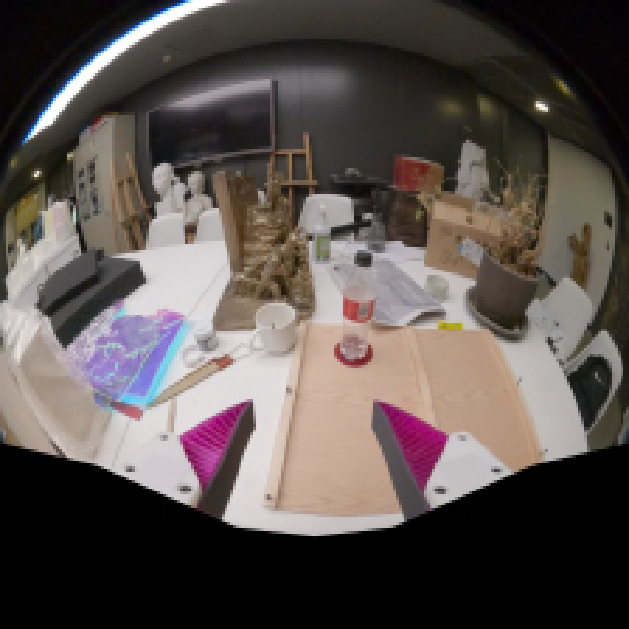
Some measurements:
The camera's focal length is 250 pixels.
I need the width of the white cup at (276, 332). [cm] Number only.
8.3

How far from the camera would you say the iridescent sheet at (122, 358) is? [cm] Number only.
46.8

